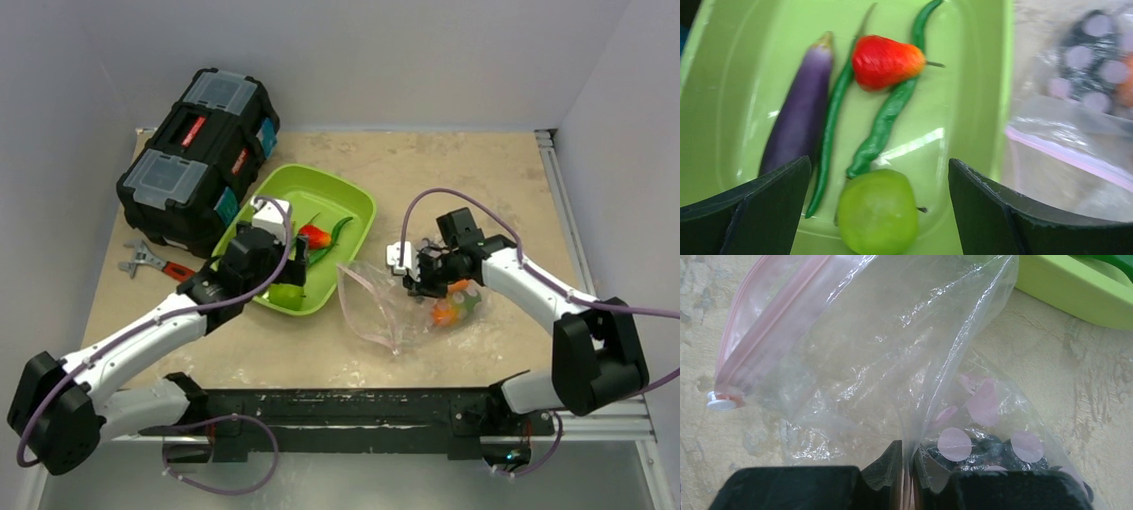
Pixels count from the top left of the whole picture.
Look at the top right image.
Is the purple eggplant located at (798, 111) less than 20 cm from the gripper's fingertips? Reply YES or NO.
YES

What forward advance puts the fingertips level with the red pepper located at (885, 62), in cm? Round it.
Still 13 cm.

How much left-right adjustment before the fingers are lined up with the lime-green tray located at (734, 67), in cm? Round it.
For the lime-green tray located at (734, 67): 15 cm left.

